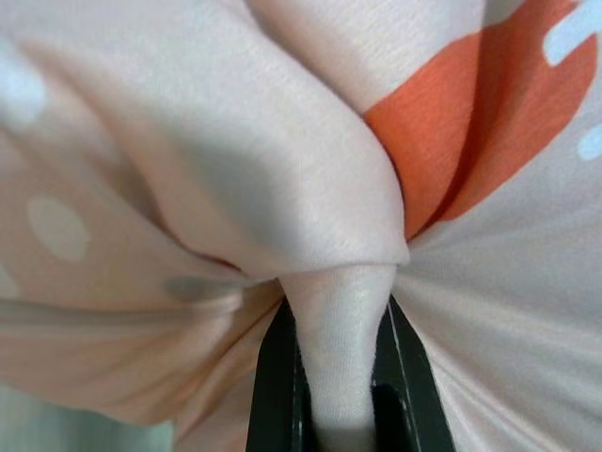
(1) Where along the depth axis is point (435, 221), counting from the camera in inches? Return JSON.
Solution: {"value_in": 3.2}
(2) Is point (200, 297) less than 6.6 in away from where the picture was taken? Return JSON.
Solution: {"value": true}
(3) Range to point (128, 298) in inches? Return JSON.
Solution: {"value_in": 3.6}
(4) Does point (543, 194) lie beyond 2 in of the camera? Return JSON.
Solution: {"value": true}
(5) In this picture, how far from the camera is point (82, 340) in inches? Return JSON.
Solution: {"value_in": 3.8}
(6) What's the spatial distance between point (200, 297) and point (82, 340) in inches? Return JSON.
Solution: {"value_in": 1.3}
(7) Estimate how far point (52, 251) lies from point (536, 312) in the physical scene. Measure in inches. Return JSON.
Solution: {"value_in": 4.5}
